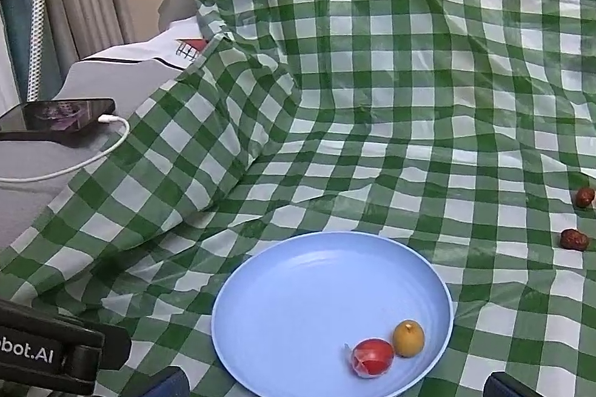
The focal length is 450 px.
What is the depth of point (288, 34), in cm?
65.1
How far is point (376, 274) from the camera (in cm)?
42.0
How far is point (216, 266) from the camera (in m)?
0.452
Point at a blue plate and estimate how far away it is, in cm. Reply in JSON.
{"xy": [293, 297], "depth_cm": 40.8}
